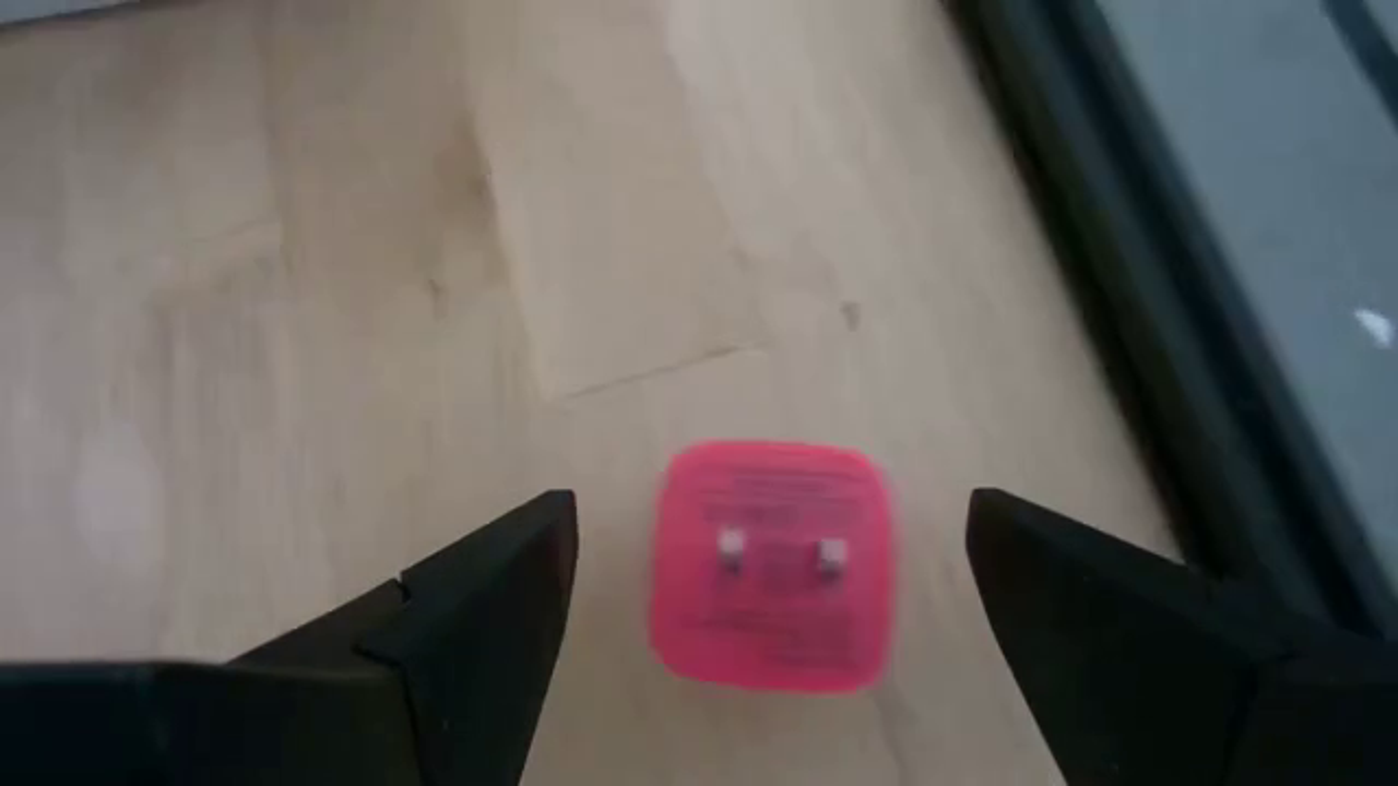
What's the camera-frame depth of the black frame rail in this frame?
13.2 cm
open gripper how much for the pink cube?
3.4 cm
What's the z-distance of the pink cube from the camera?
9.8 cm
